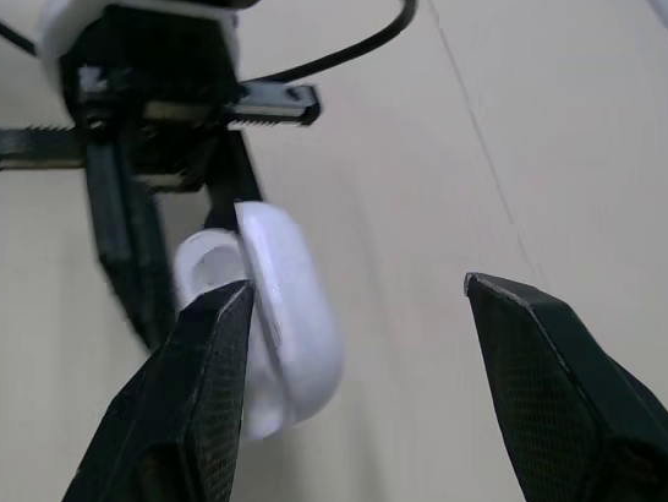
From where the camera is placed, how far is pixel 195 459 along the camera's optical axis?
62 mm

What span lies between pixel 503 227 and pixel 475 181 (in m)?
0.039

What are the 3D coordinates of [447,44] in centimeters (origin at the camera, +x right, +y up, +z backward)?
(9.8, 18.0, -41.6)

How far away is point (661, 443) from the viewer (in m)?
0.058

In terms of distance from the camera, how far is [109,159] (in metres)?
0.126

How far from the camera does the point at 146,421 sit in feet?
0.199

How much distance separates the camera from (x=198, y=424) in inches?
2.52

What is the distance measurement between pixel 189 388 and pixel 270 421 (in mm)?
42

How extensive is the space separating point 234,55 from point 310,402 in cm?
10.4

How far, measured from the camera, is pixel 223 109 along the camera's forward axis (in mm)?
138

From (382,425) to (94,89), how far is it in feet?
0.611

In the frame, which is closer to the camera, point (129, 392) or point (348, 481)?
point (129, 392)

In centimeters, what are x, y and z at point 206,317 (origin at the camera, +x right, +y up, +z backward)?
(-2.1, -1.1, -7.7)

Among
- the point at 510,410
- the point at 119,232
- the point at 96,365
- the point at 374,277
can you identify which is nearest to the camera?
the point at 510,410

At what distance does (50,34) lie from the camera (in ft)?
0.427

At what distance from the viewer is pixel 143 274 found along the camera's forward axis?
0.371 feet

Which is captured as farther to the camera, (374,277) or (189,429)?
(374,277)

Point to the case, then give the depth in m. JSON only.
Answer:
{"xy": [285, 318], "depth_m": 0.101}
